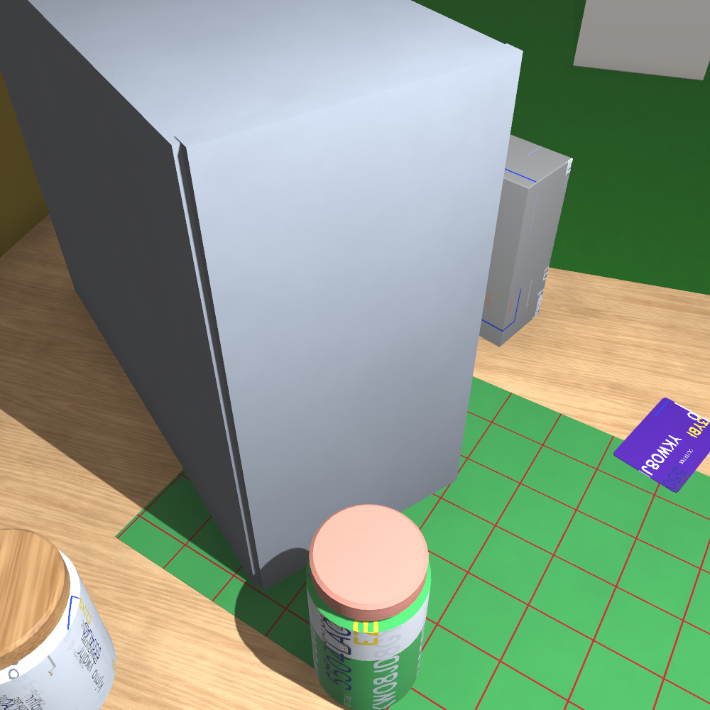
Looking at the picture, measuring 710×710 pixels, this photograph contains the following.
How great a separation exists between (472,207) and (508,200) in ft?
0.67

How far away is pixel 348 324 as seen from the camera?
14.84 inches

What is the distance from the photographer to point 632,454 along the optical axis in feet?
1.88

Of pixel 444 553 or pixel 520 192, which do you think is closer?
pixel 444 553

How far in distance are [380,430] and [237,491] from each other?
0.10 metres

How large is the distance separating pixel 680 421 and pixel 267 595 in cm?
35.9

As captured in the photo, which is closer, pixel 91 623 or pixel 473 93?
pixel 473 93

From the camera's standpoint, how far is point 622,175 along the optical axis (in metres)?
2.15

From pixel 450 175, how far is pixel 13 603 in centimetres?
30.3

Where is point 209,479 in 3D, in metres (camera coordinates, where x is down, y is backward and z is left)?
(0.082, -0.482, 0.096)

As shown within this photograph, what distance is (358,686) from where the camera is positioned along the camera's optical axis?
1.324 ft

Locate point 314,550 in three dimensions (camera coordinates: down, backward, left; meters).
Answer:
(0.099, -0.369, 0.021)

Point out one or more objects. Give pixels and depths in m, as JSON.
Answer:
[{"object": "card", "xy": [667, 444], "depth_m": 0.578}]

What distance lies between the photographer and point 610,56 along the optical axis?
105.12 inches

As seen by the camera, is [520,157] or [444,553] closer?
[444,553]

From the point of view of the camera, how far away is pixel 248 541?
454 mm

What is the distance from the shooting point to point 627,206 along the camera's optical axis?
202.4cm

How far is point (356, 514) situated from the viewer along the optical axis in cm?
38.5
